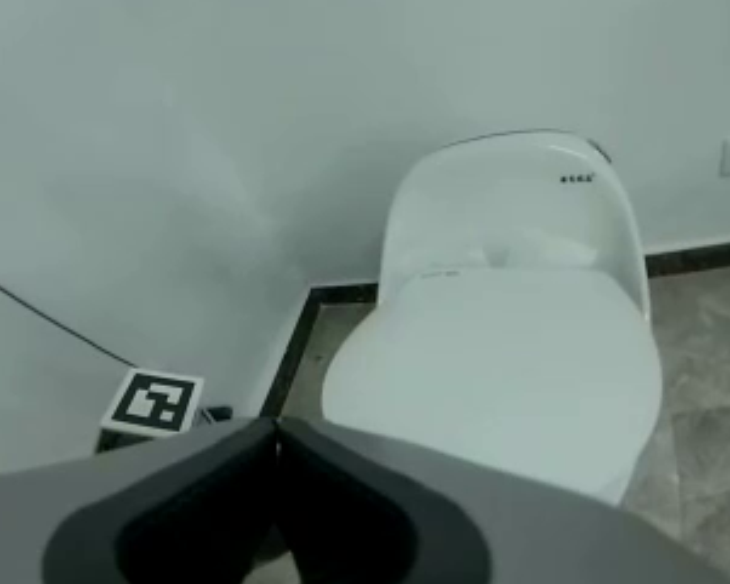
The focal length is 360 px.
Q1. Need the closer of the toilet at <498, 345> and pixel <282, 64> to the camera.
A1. That would be the toilet at <498, 345>.

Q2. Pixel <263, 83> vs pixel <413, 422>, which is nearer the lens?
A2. It looks like pixel <413, 422> is nearer.

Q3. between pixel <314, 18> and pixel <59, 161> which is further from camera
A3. Pixel <314, 18> is deeper.

